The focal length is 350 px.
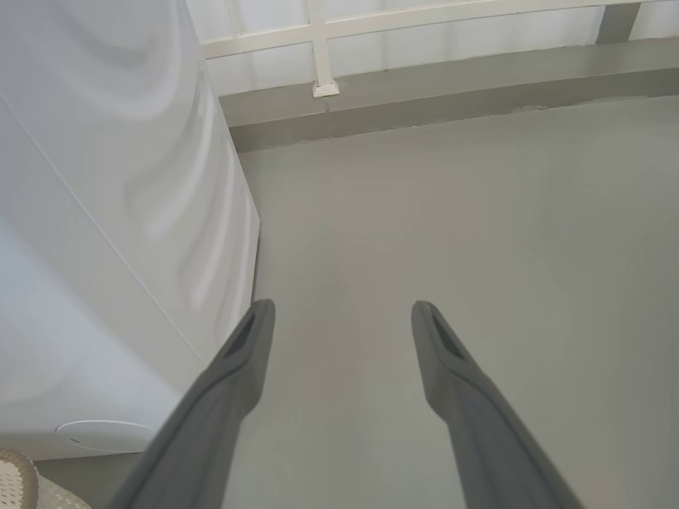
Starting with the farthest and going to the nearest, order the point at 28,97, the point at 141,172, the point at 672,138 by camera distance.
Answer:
1. the point at 672,138
2. the point at 141,172
3. the point at 28,97

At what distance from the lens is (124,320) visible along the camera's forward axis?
0.234m

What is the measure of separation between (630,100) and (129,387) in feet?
3.723

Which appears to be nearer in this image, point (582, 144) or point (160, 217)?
point (160, 217)

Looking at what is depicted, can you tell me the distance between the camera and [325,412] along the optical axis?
415 millimetres

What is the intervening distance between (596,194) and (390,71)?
64.4 centimetres

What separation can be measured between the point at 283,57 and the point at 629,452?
3.523 ft

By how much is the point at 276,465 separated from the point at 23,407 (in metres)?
0.248

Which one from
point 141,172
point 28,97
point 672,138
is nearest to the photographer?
point 28,97

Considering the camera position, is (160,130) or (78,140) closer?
(78,140)

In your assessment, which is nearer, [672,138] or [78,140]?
[78,140]

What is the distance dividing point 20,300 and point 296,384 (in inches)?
12.74

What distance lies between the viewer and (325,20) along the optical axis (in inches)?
35.08

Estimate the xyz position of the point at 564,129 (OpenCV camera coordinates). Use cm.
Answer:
(49.9, -27.6, 80.0)

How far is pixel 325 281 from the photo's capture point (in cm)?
57.6

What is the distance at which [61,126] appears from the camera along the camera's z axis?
0.204m

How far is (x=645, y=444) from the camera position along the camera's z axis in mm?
337

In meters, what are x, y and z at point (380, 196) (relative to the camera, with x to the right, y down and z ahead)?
(0.084, -0.116, 0.720)

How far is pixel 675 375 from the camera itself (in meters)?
0.386

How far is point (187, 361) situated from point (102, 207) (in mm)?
155

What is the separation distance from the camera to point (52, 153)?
19.5cm

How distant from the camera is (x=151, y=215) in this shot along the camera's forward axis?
0.292 meters

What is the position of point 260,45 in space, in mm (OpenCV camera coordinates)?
(-197, -521, 912)
